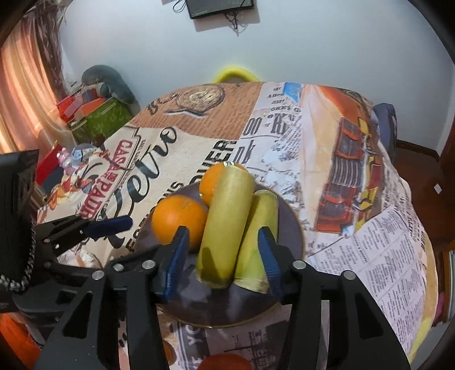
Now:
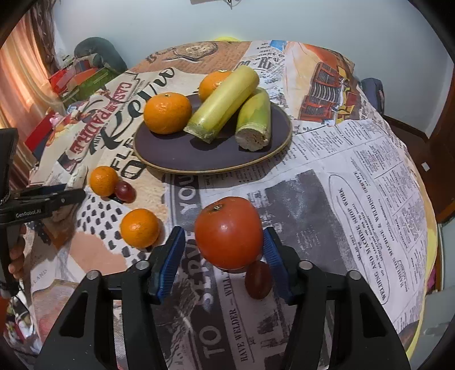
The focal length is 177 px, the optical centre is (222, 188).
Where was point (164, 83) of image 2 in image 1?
[165, 152]
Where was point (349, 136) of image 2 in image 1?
[366, 248]
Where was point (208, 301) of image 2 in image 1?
out of view
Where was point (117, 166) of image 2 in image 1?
hidden
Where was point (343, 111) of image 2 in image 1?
[365, 203]
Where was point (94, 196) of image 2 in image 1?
hidden
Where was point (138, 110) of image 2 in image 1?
[139, 190]
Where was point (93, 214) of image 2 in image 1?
hidden
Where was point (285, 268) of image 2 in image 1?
on the gripper
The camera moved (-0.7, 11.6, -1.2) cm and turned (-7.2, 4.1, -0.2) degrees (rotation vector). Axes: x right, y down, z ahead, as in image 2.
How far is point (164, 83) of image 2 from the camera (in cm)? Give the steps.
Match in image 1: (165, 152)
Lens distortion: too large to triangulate
Estimated depth: about 32.2 cm
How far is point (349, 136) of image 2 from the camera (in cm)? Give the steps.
Match in image 1: (366, 248)
Lens distortion: too large to triangulate
Estimated depth: about 17.5 cm
